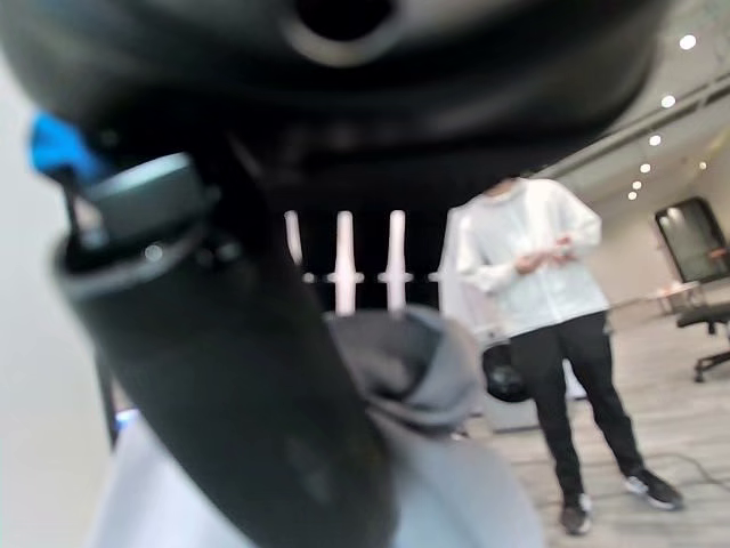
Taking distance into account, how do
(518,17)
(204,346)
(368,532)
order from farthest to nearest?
1. (368,532)
2. (204,346)
3. (518,17)

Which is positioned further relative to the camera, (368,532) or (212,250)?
(368,532)

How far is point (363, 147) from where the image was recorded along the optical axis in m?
0.062

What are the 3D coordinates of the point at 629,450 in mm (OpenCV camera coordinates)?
(991, 616, 1285)

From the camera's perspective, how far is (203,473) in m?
0.076

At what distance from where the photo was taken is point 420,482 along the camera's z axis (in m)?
0.103

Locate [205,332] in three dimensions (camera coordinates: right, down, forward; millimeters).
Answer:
(-30, 9, 65)

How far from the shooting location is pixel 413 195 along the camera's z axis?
0.240 ft

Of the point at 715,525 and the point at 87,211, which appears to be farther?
the point at 715,525

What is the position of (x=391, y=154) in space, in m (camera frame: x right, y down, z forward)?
(0.005, -0.024, 0.063)

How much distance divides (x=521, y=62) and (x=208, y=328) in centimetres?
6.8

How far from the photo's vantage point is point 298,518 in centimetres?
8.2

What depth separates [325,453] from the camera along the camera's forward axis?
0.081 metres

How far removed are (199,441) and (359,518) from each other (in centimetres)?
4.8

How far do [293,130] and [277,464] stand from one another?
0.069 metres

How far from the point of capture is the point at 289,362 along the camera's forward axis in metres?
0.074

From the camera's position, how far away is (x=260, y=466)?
76mm

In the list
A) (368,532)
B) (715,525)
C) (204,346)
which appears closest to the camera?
(204,346)

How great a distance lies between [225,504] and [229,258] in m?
0.056

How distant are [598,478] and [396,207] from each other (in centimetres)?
185.6

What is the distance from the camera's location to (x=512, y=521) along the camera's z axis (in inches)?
4.30
